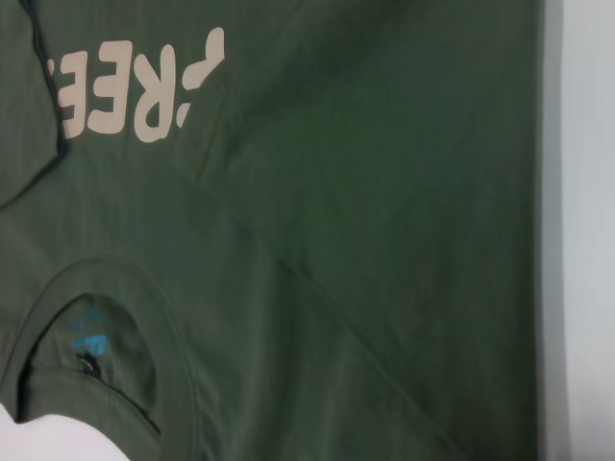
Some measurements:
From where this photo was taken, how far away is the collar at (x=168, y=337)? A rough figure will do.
Estimated at 29 centimetres.
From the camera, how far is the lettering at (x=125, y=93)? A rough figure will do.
Somewhere near 33 centimetres.
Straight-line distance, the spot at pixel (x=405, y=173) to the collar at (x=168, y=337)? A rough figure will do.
Around 15 centimetres, point to point.
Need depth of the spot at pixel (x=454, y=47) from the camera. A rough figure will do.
21 centimetres from the camera.
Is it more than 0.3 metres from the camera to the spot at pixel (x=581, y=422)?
no
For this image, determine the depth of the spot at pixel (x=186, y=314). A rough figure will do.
Close to 29 centimetres.
